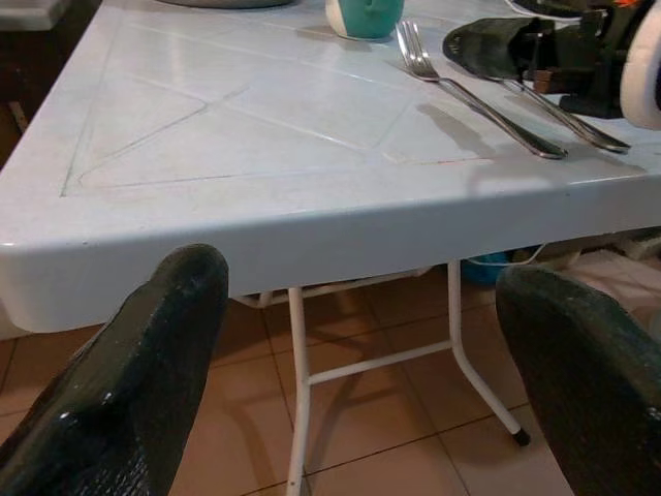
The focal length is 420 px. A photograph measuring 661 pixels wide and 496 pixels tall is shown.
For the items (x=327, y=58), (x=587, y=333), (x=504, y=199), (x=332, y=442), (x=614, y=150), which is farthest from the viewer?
(x=332, y=442)

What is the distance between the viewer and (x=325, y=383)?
0.924m

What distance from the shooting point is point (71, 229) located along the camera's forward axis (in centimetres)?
14.8

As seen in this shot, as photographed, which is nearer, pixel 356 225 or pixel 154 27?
pixel 356 225

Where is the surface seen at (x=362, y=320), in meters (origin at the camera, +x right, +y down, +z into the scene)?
(0.072, 0.187, 1.069)

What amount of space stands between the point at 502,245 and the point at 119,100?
234 mm

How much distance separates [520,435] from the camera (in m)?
0.845

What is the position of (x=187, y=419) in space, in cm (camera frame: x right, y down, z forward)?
(-2.7, 3.2, 7.8)

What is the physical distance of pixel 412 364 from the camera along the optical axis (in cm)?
97.3

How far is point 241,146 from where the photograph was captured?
0.688 ft

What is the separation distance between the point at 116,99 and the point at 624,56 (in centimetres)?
26.9

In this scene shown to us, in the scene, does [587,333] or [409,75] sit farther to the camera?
[409,75]

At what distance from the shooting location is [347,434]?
0.845 meters

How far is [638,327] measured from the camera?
6.9 centimetres

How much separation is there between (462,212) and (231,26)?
361 mm

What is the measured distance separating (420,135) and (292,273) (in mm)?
113

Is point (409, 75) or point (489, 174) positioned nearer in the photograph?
point (489, 174)

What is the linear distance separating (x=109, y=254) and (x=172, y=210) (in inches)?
1.09

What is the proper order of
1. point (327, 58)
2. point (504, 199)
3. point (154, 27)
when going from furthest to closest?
1. point (154, 27)
2. point (327, 58)
3. point (504, 199)

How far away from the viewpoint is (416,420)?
2.869ft

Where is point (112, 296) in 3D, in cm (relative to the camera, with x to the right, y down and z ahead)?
(-8.5, 1.9, 16.1)

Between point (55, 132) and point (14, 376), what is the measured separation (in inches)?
37.04

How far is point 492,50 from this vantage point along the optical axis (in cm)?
22.6
